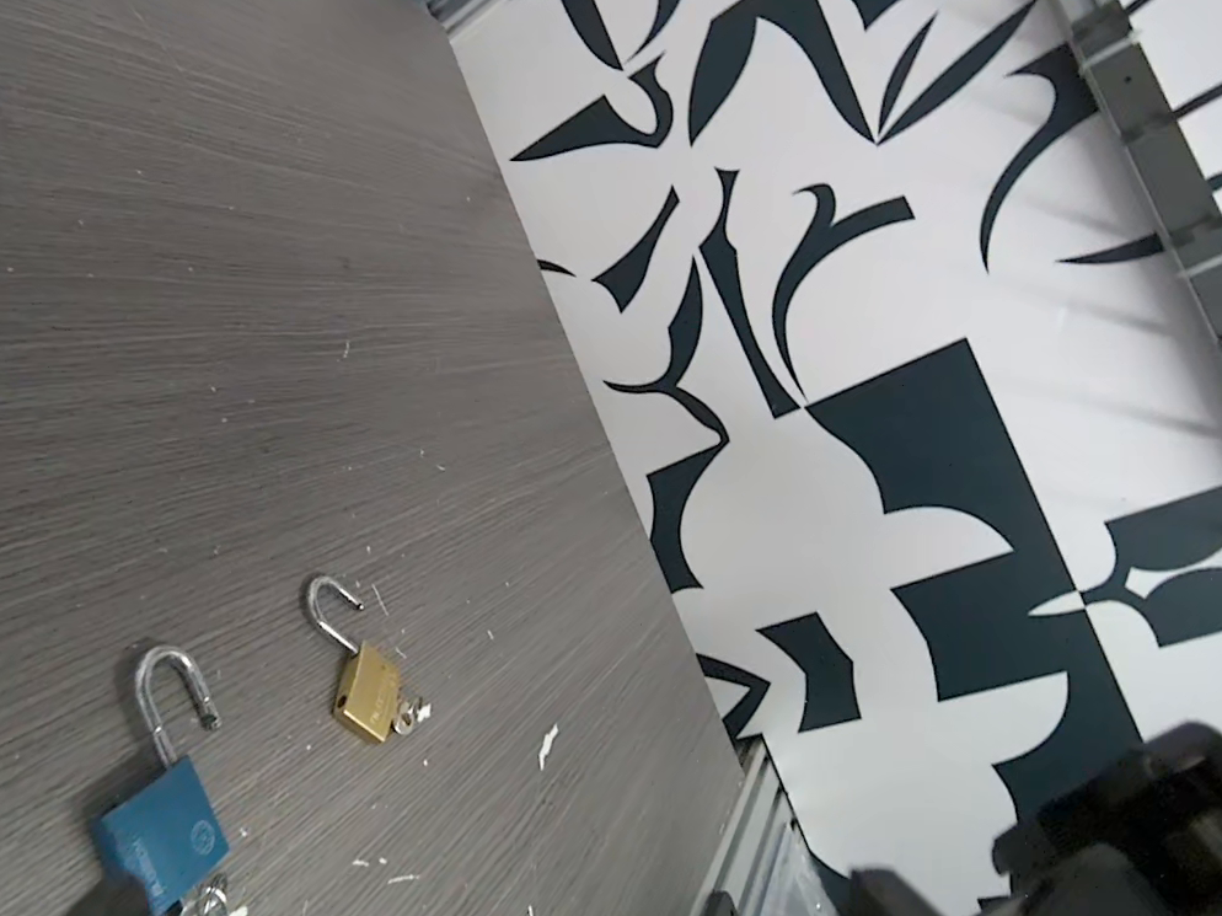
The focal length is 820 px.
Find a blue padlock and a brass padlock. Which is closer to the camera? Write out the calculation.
Blue padlock: at (160, 831), depth ≈ 26.7 cm
Brass padlock: at (374, 708), depth ≈ 37.4 cm
Compare the depths: 26.7 < 37.4
Closer: blue padlock
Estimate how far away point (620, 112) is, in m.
0.78
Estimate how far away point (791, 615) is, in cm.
76.0
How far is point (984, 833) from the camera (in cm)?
70.8
